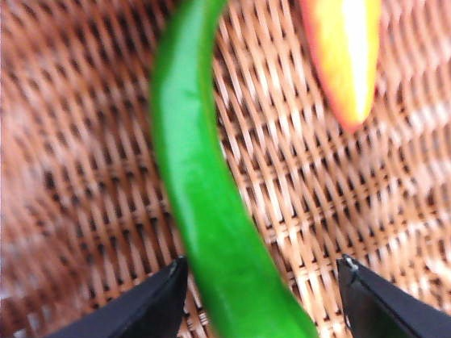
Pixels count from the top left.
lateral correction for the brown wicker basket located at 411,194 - 6.2 centimetres right
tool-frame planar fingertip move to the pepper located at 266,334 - 0.1 centimetres right, 0.8 centimetres down
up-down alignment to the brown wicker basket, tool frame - 1.7 centimetres up
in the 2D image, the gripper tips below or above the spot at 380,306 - above
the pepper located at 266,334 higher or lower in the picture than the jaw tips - lower
